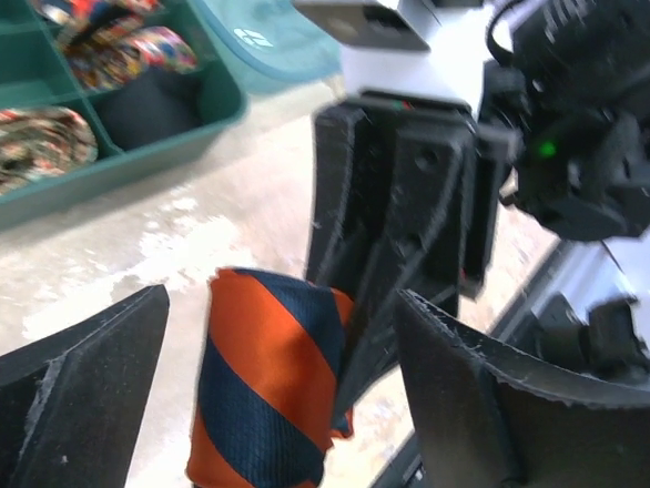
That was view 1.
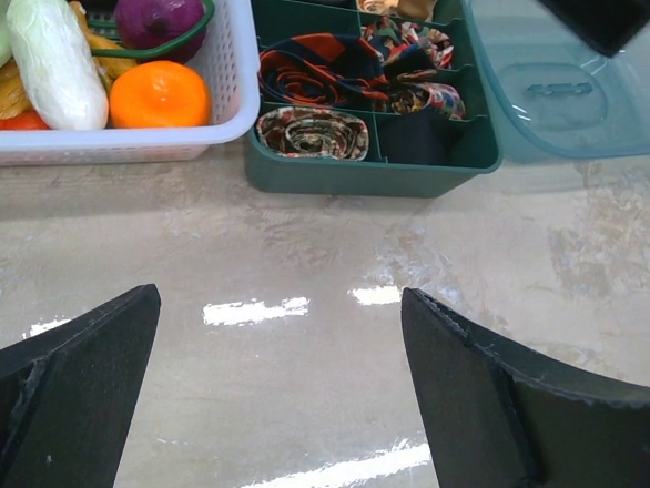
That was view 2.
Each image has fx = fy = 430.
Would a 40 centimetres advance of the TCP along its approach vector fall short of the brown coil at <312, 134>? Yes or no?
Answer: No
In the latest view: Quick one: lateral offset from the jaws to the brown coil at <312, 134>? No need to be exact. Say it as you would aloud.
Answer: Right by two centimetres
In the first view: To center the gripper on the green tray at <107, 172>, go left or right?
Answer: Left
